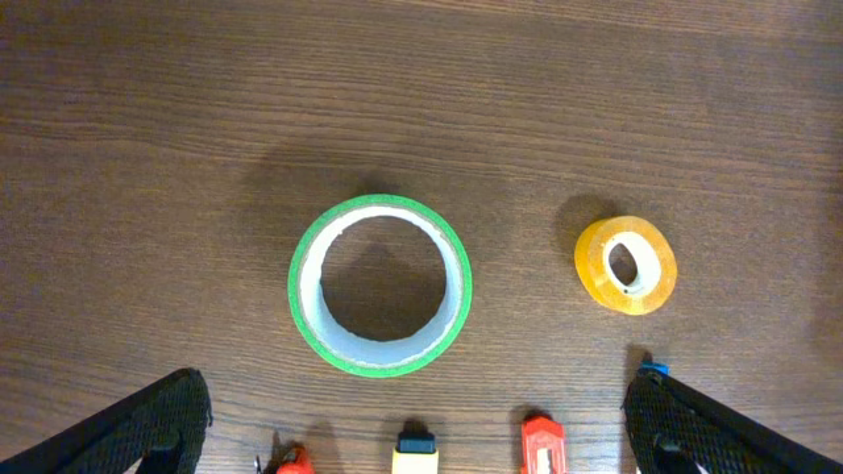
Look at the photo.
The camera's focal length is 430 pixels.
Prompt: Camera's view: is rightward or leftward the way to push the yellow tape roll at (636, 298) so it ends up touching the green tape roll at (366, 357)?
Response: Leftward

Prompt: If you reflected this image in a mirror held along its bottom edge, would the reflection show the yellow tape roll at (636, 298) to the right or left of the green tape roll at (366, 357)?
Response: Right

